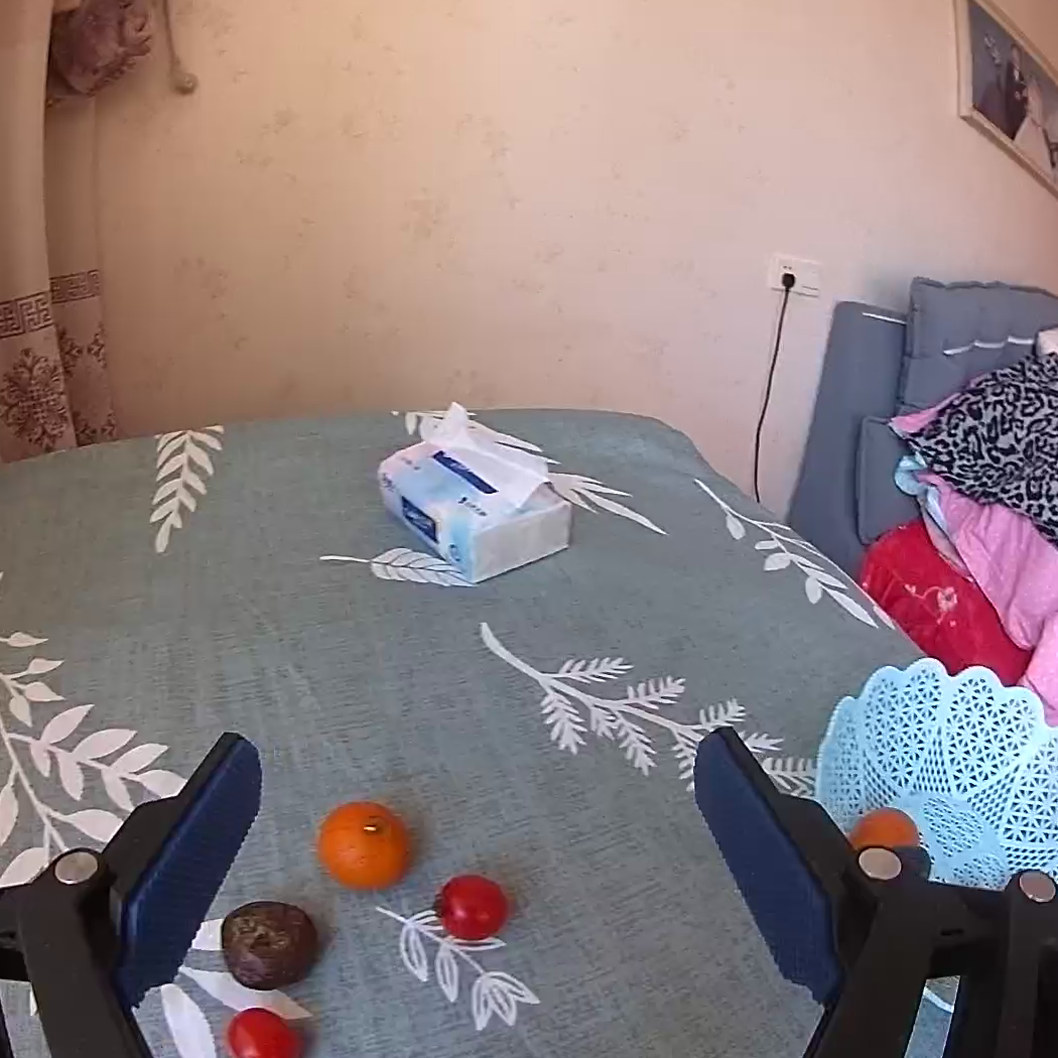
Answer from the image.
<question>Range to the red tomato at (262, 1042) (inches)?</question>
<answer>It's 6.4 in away.</answer>
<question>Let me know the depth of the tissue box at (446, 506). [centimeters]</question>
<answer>It's roughly 42.6 cm from the lens.</answer>
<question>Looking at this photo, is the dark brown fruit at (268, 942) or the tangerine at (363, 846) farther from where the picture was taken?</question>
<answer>I'd go with the tangerine.</answer>
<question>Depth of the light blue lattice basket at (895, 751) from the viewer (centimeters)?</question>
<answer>The camera is 28.9 cm from the light blue lattice basket at (895, 751).</answer>
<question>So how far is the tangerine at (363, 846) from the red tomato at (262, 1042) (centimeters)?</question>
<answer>Roughly 9.3 cm in a straight line.</answer>
